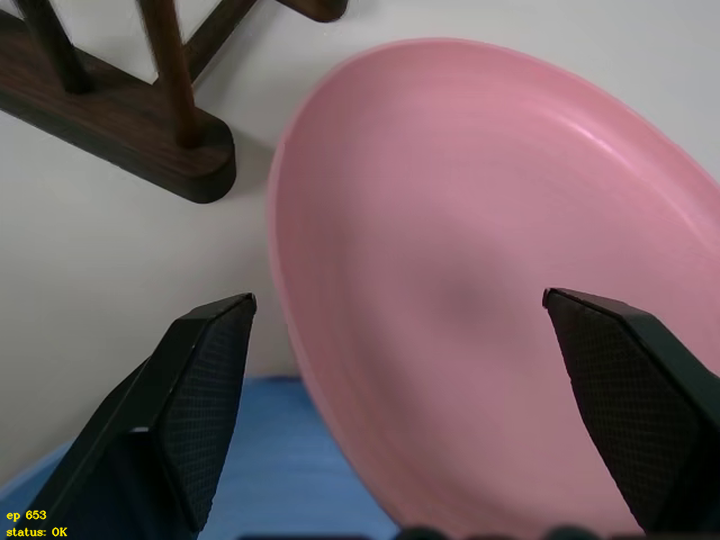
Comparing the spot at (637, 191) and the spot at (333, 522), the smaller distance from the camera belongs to the spot at (333, 522).
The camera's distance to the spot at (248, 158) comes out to 0.17 meters.
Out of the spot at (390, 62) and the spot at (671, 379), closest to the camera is the spot at (671, 379).
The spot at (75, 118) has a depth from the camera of 0.15 meters.
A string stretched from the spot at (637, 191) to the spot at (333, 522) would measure 0.19 meters.
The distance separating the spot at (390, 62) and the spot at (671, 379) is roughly 0.14 meters.
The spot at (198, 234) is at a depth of 0.16 meters.
